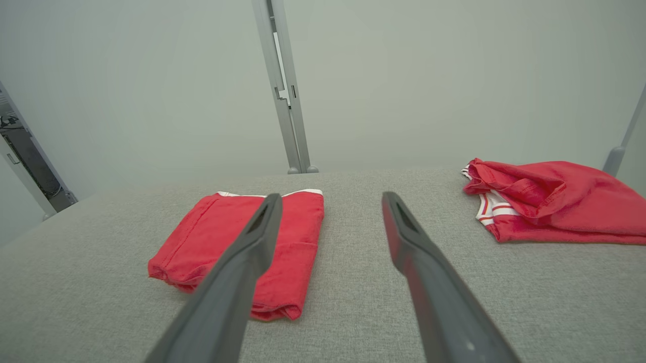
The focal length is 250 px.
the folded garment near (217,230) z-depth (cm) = 27.9
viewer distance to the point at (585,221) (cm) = 25.7
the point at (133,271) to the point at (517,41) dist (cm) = 91.0
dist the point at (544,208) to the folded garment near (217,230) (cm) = 35.4
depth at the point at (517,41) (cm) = 60.4
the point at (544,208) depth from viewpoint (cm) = 25.6
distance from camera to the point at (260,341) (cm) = 21.2
